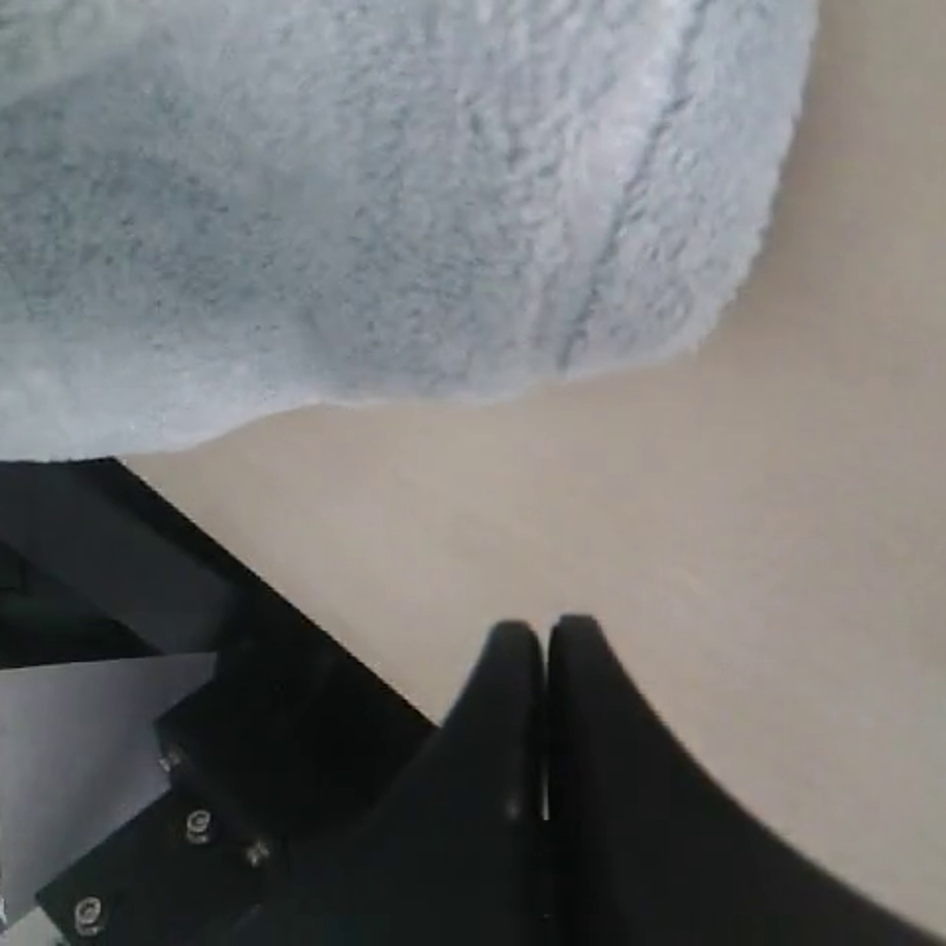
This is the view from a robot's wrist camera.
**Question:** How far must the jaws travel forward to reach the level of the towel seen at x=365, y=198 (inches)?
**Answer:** 1.3

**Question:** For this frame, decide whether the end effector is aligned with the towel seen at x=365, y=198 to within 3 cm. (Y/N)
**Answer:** N

